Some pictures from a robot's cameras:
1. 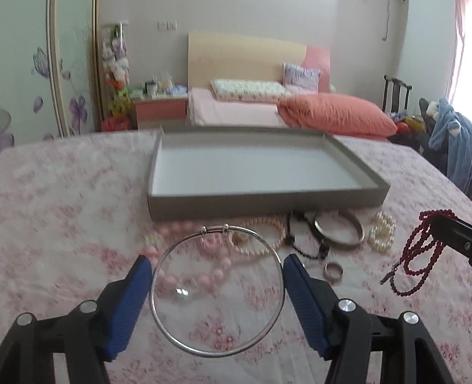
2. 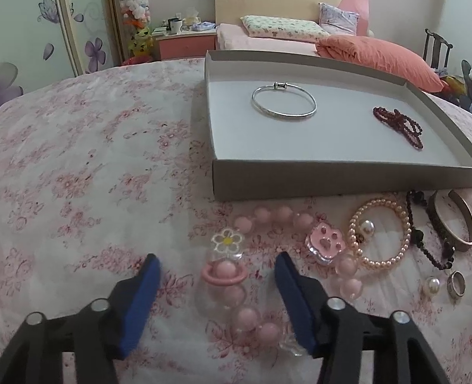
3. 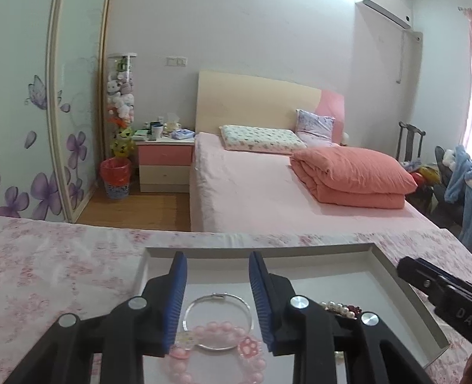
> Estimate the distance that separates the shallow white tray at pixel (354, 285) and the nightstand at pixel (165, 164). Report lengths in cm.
176 cm
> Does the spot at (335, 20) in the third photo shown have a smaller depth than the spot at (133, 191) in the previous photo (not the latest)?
No
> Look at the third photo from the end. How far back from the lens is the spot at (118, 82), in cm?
175 cm
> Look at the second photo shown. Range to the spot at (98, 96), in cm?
25 cm
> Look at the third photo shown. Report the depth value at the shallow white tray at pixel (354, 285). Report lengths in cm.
28 cm
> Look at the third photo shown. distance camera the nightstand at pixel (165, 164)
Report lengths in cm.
184 cm
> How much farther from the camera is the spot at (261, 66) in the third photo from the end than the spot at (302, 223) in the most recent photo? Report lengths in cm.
107 cm
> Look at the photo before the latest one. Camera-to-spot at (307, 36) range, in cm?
144 cm
